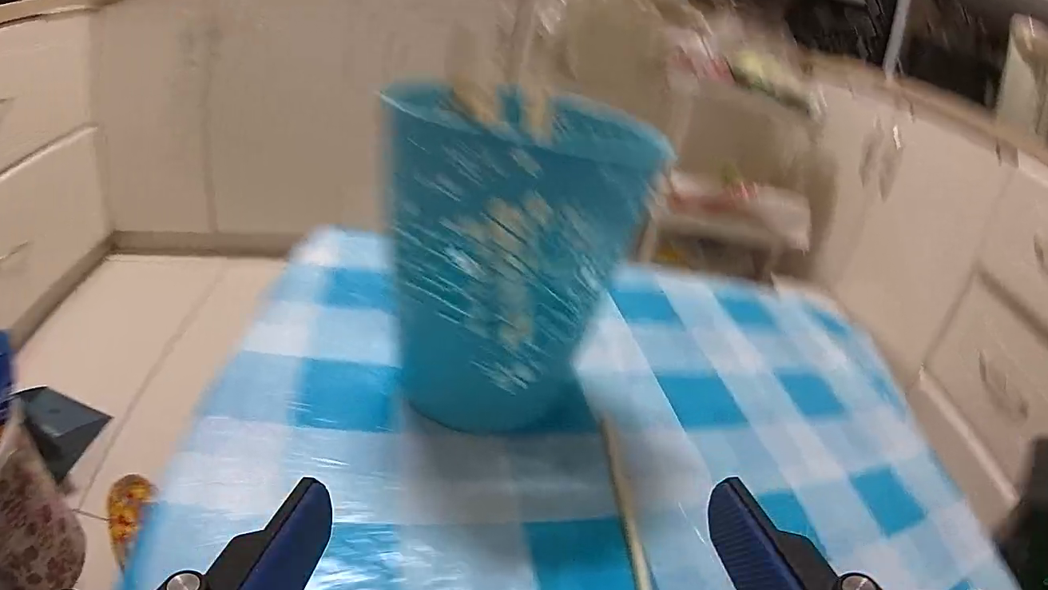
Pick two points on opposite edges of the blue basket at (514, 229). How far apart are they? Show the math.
True size ≈ 10.5 cm
Edges: (395, 262), (628, 246)
Size in the image = √((628 - 395)² + (262 - 246)²) = 234 px
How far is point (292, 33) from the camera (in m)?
0.854
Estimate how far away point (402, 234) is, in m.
0.207
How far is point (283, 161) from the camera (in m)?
1.040
